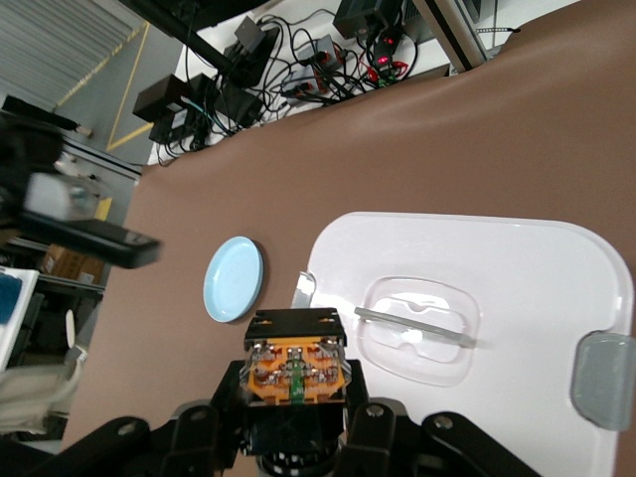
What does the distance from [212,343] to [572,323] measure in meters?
0.682

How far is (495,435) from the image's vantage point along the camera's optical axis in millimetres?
305

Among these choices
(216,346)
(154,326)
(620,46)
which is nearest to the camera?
(620,46)

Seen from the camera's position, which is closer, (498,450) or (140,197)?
(498,450)

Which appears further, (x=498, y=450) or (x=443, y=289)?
(x=443, y=289)

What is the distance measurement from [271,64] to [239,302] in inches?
24.15

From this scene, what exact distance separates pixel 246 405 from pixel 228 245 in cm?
73.7

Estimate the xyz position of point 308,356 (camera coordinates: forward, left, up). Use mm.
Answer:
(125, 4, -38)

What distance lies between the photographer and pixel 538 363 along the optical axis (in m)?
0.301

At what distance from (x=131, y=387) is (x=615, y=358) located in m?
1.014

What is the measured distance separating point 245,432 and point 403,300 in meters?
0.290

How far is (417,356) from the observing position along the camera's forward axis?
1.205 ft

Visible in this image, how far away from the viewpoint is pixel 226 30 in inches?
46.75

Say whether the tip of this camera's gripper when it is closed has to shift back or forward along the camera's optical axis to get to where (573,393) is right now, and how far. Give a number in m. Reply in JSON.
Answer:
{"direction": "forward", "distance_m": 0.115}

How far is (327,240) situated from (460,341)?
0.200m

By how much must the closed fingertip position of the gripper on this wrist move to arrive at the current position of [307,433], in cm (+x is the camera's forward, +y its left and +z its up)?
(-4.1, -0.7, -0.2)

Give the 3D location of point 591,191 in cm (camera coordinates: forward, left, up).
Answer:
(44.9, -32.0, 5.7)

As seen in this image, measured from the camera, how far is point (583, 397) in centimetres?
27.3

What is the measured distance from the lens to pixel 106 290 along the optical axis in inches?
48.27

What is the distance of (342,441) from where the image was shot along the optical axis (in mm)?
139

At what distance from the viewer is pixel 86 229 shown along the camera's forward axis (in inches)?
8.63

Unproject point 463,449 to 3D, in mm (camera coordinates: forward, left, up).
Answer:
(96, -36, -53)

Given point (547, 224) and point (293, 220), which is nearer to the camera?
point (547, 224)

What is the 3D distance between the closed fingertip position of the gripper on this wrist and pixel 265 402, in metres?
0.043

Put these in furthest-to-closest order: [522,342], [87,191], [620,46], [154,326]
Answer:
[154,326] > [620,46] > [522,342] > [87,191]

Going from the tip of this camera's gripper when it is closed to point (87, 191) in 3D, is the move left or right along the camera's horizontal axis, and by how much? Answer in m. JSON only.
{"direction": "left", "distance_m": 0.126}

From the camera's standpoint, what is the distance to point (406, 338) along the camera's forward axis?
37.8 cm
